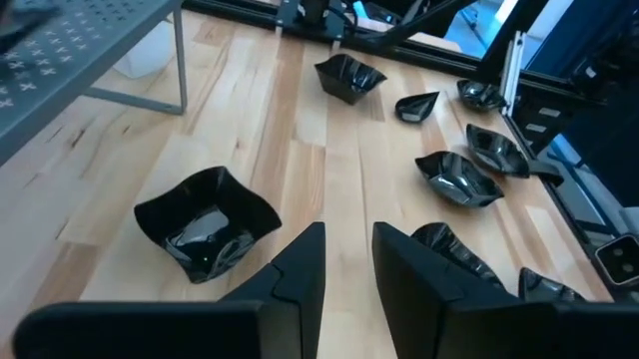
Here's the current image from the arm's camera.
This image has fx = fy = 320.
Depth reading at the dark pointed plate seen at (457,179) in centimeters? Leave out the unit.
37.6

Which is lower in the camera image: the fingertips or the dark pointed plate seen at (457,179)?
the fingertips

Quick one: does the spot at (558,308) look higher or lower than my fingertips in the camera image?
lower

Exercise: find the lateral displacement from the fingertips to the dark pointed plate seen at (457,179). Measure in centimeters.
right 14.8

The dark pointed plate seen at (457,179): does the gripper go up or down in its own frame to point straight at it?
down

